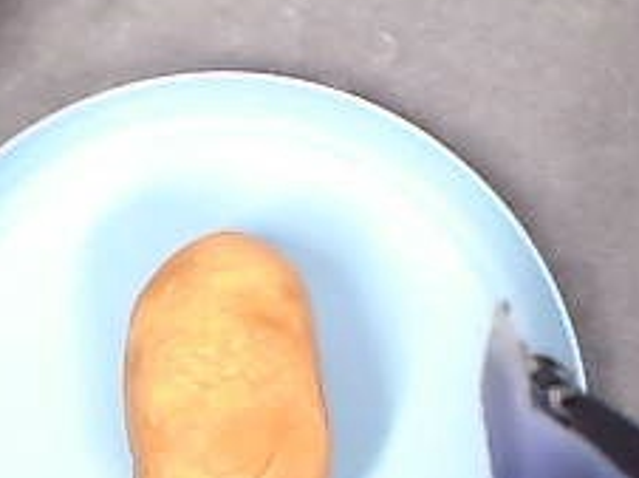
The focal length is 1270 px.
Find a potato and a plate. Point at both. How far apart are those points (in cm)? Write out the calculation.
Potato: at (230, 411), depth: about 31.0 cm
Plate: at (7, 391), depth: about 36.8 cm
Offset across the image: about 6.3 cm
Depth offset = 36.8 - 31.0 = 5.8 cm
Total distance = sqrt(offset across the image^2 + depth offset^2) = sqrt(6.3^2 + 5.8^2) = 8.6 cm
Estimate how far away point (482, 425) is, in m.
0.111
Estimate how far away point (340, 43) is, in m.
0.411
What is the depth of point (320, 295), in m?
0.376
